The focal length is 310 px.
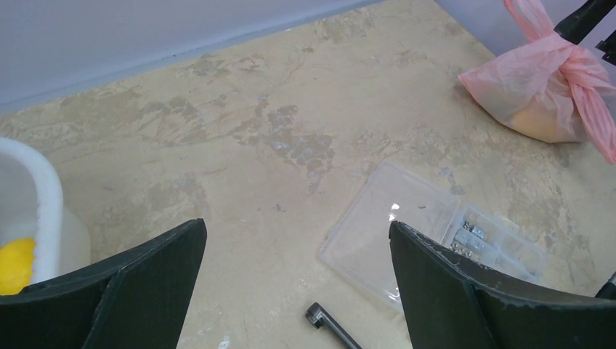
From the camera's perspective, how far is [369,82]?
2.009ft

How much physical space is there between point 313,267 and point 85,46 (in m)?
0.488

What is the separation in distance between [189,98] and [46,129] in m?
0.209

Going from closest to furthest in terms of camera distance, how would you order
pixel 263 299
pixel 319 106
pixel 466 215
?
pixel 263 299
pixel 466 215
pixel 319 106

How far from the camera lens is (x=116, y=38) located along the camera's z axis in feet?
1.643

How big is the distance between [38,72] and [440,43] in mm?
765

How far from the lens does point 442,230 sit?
48.3cm

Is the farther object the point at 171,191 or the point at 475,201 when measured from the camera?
the point at 475,201

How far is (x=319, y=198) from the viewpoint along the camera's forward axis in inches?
18.79

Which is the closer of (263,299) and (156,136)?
(263,299)

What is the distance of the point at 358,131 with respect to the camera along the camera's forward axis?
0.550 meters

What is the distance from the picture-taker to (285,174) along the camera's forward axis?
48.8 centimetres

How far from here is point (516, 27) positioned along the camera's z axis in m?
0.675

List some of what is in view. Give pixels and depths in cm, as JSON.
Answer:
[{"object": "yellow fruit", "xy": [16, 266], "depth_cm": 31.0}]

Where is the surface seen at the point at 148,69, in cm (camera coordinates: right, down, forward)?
(-28.7, -18.8, 54.1)

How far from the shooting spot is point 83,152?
45.2 cm

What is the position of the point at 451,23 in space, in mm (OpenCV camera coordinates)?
(336, -373, 751)
